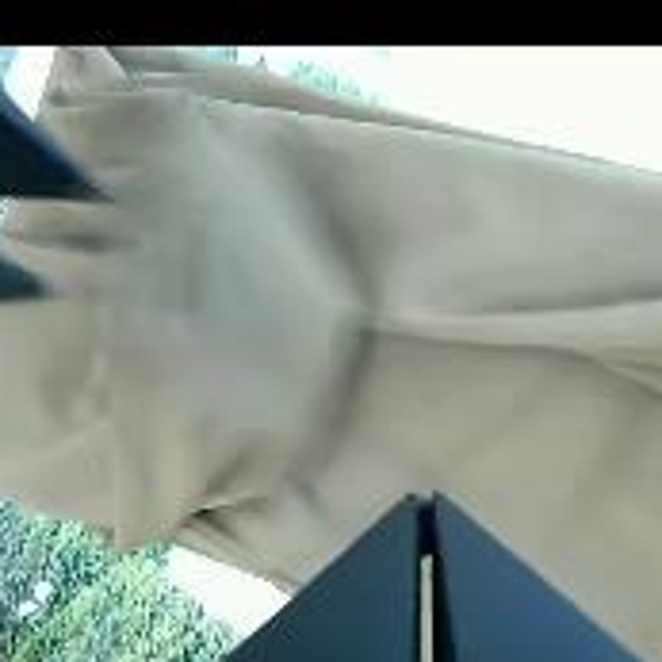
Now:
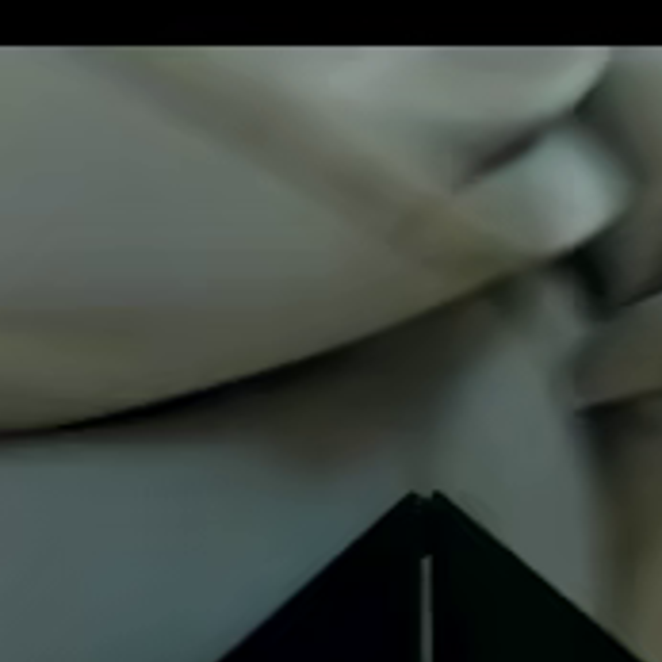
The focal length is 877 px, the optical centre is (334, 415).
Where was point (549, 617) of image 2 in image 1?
on the gripper
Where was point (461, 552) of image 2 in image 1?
on the gripper
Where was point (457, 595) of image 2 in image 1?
on the gripper
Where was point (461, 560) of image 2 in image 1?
on the gripper
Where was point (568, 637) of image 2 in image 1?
on the gripper
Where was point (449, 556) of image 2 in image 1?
on the gripper
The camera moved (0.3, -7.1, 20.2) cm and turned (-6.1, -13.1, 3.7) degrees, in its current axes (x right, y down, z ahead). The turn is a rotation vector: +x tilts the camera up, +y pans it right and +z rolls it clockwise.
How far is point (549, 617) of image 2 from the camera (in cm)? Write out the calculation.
Same point in image 1: it moves with the camera, so can't triangulate
Depth ≈ 11.5 cm
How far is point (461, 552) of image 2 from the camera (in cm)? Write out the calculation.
Same point in image 1: it moves with the camera, so can't triangulate
Depth ≈ 13.7 cm
